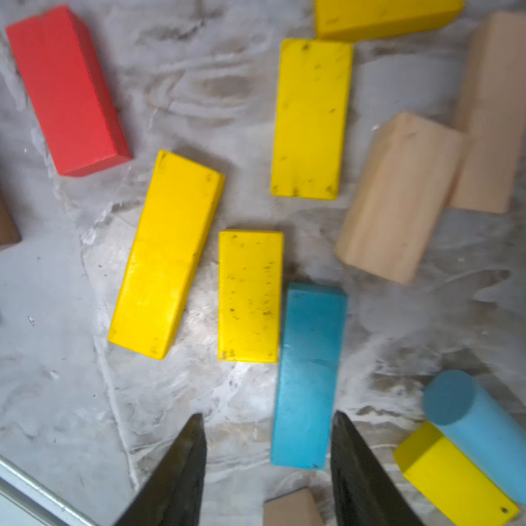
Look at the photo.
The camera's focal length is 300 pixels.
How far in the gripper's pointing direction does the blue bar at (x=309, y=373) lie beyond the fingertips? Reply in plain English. The blue bar at (x=309, y=373) lies ahead of the gripper tips, along the gripper axis, by 0.045 meters.
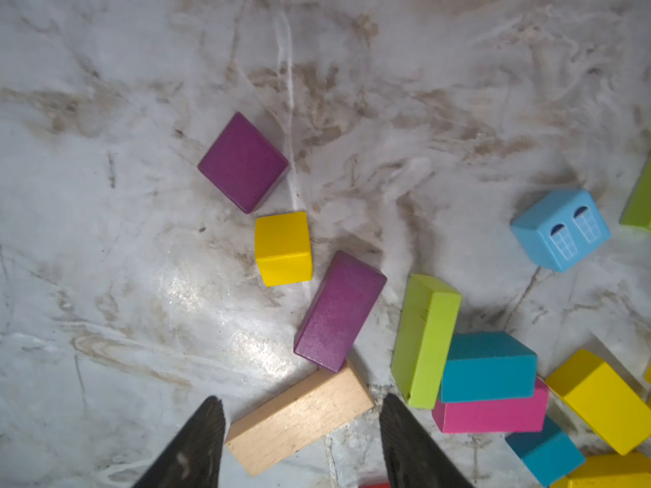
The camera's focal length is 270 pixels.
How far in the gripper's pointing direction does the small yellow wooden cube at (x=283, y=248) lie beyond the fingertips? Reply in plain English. The small yellow wooden cube at (x=283, y=248) lies ahead of the gripper tips, along the gripper axis, by 0.064 meters.
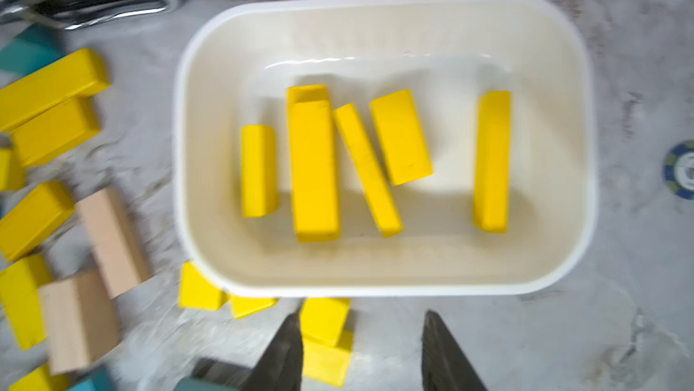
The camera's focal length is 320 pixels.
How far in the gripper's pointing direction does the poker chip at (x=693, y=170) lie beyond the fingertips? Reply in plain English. The poker chip at (x=693, y=170) lies ahead of the gripper tips, along the gripper axis, by 0.143 meters.
